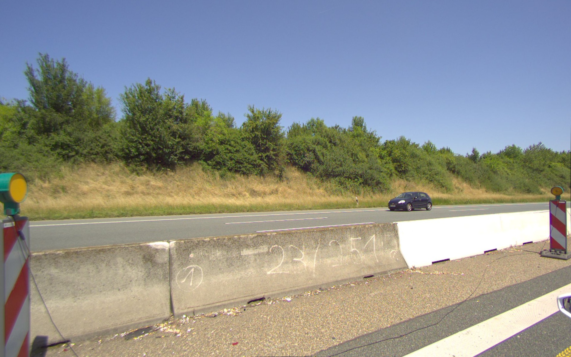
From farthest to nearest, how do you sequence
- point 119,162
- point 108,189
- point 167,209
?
point 119,162, point 108,189, point 167,209

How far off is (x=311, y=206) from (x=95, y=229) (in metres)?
16.5

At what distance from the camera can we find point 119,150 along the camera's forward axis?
24135mm

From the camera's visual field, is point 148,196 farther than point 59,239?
Yes

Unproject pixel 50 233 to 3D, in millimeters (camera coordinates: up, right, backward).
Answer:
(-1704, -7891, -9730)

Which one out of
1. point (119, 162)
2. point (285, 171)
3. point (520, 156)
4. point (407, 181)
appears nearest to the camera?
point (119, 162)

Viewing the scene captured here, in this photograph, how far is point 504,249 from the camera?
6.79m

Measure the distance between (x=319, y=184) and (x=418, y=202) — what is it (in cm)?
1134

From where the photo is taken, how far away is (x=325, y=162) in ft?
109

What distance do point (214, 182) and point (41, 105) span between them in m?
14.0

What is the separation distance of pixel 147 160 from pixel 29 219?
10999 millimetres

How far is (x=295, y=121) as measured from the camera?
1768 inches

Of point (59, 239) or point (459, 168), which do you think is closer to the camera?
point (59, 239)

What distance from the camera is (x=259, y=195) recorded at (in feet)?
88.2

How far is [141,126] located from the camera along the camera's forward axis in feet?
80.9

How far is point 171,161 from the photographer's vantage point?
26857 millimetres

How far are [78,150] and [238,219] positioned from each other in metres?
16.9

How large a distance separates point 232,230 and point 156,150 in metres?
17.9

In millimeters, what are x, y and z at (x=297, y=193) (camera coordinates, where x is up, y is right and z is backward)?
(-1252, 946, -29309)

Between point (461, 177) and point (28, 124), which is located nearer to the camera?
point (28, 124)

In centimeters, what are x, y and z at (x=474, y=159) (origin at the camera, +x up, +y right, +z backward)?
(375, 3509, -5507)

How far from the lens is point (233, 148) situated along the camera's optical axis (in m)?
29.1

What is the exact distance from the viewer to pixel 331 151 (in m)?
35.4
